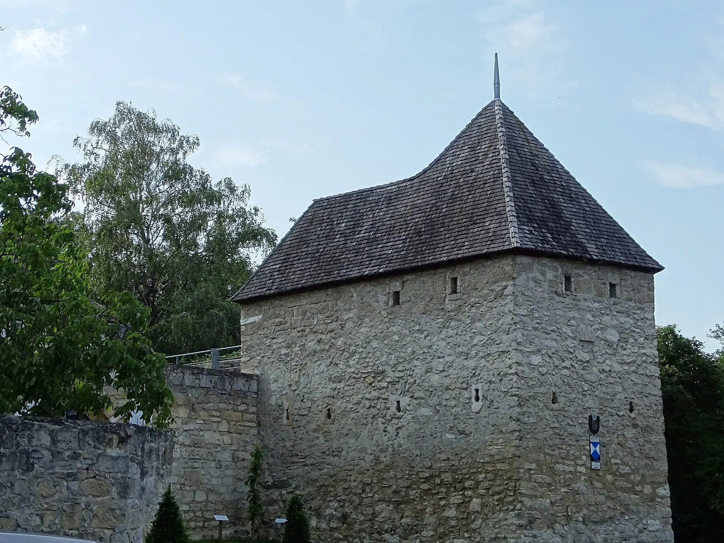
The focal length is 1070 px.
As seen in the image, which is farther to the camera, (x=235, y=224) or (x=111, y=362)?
(x=235, y=224)

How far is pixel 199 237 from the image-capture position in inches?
1507

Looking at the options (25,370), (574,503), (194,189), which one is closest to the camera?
(25,370)

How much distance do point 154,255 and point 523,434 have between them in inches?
857

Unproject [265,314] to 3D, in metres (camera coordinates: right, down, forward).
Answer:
(-2.08, 0.93, 22.88)

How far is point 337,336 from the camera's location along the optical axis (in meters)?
21.4

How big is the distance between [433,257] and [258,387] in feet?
17.1

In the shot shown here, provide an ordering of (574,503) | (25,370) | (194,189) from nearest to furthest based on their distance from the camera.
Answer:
(25,370), (574,503), (194,189)

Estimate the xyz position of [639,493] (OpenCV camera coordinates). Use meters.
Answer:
(5.01, 4.01, 19.25)

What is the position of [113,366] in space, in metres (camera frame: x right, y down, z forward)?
(-2.78, 1.06, 11.90)

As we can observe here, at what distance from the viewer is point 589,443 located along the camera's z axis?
62.0 ft

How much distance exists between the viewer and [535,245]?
18.9 meters

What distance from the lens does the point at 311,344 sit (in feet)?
71.6

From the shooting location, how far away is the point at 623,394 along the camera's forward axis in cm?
1956

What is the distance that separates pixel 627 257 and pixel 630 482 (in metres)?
4.16

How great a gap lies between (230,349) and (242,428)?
663 centimetres

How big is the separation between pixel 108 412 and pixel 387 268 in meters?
5.87

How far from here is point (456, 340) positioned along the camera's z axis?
767 inches

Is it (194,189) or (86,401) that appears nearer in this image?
(86,401)

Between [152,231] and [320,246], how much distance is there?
16.2 meters

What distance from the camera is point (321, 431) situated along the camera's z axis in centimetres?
2141

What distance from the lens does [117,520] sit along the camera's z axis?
34.3 feet
